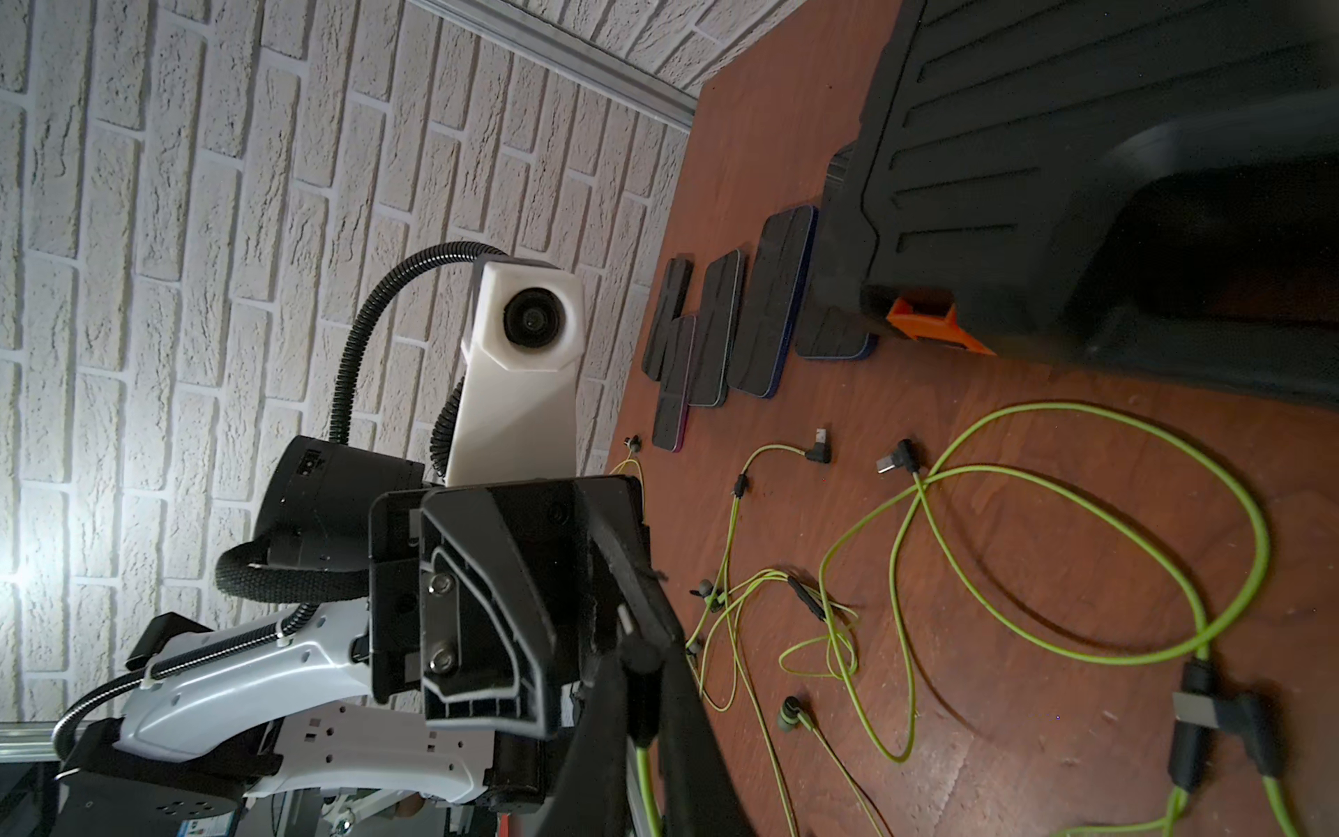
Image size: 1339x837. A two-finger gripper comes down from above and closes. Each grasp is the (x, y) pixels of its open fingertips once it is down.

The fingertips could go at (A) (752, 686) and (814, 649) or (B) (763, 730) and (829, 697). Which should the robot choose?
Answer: B

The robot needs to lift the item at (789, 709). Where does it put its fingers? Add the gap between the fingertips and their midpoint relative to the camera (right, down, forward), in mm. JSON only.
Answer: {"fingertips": [[782, 691], [809, 746]], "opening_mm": 32, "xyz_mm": [93, 179, 293]}

